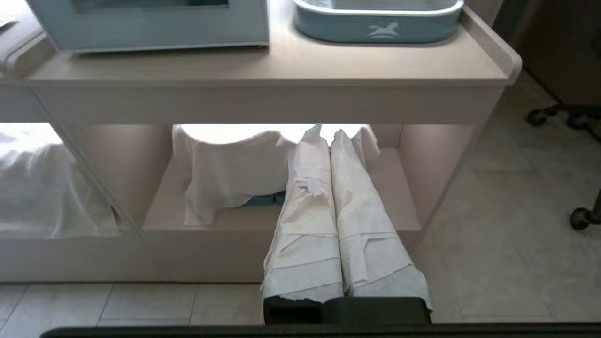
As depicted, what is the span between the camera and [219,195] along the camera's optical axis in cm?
89.2

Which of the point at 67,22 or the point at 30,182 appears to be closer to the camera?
the point at 67,22

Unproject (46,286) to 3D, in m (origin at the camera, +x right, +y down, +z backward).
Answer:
(-0.995, 0.454, -1.185)

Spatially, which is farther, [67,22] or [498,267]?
[498,267]

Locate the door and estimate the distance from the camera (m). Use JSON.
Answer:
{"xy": [150, 28], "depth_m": 0.539}

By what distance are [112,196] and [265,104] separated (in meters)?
0.506

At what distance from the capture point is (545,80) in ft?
6.804

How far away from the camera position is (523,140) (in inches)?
67.43

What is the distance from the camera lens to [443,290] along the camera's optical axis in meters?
1.190

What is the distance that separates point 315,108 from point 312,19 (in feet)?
0.607

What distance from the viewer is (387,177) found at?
3.377 feet

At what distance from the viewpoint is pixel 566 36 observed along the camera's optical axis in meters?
1.903

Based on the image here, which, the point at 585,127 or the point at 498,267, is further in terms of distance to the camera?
the point at 585,127

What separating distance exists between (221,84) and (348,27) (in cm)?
26.8

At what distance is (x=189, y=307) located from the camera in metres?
1.133

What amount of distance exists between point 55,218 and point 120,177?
11.49 inches

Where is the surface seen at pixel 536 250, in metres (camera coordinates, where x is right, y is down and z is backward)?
(1.020, 0.351, -1.318)

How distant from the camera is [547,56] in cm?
205.3
